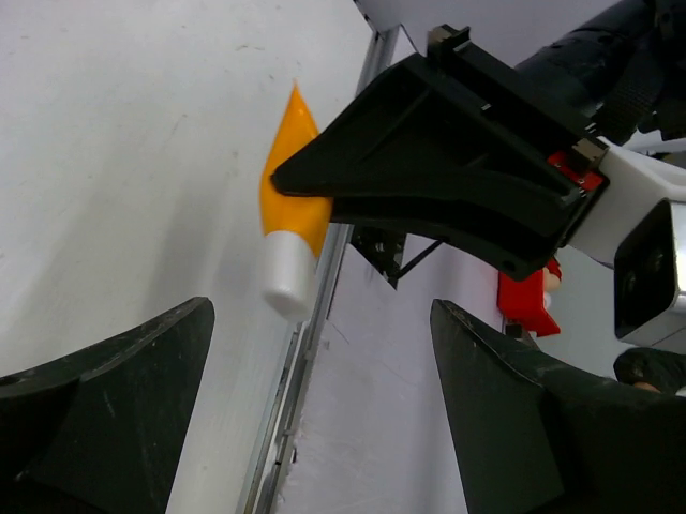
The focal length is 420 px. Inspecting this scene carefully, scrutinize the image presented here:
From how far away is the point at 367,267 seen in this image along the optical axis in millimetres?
462

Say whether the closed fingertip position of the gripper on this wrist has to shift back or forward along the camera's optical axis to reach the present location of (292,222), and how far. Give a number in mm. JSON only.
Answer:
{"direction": "forward", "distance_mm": 27}

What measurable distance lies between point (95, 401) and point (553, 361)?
9.4cm

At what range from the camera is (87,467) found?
0.08 meters

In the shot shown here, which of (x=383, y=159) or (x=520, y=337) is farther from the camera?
(x=520, y=337)

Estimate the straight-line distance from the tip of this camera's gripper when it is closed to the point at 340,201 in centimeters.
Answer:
6.9

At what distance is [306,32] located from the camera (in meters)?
0.44

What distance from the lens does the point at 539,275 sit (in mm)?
773

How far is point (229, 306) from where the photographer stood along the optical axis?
12.25 inches

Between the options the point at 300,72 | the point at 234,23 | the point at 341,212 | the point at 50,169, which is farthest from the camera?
the point at 300,72

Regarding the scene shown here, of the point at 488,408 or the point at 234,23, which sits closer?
the point at 488,408

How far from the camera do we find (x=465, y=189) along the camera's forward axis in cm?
16.6

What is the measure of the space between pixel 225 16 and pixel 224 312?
0.25m

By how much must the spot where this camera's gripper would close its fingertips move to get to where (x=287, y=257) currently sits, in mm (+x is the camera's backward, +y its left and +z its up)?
(-18, 13, 18)

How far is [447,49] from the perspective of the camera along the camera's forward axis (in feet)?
0.58

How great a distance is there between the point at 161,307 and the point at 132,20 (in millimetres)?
197

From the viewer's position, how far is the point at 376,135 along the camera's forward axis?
18.6 cm

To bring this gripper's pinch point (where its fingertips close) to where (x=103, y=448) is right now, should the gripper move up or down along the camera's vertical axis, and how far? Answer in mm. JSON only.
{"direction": "down", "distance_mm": 20}

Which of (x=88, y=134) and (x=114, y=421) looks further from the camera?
(x=88, y=134)

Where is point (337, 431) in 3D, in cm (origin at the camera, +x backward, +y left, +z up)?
(-38.0, -0.2, -15.4)

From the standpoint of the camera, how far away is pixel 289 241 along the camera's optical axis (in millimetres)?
171

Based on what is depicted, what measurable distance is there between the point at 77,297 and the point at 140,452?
166 millimetres

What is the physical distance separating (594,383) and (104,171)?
269 mm

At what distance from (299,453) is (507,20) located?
623 millimetres

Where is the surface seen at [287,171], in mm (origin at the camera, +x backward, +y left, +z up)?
(-186, 21, 39)

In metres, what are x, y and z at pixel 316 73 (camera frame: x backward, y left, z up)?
(-0.448, 0.020, 0.201)

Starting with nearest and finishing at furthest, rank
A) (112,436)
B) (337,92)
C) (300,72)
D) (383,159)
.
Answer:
(112,436) < (383,159) < (300,72) < (337,92)
